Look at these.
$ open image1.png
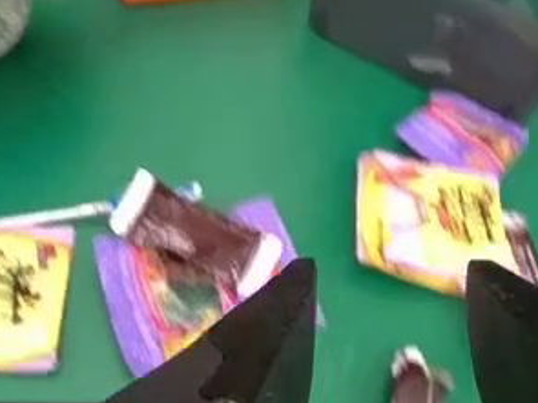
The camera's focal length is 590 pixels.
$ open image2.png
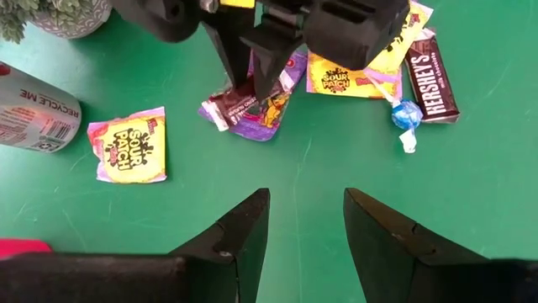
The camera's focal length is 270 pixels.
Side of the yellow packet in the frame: left.
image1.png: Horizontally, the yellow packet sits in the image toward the right.
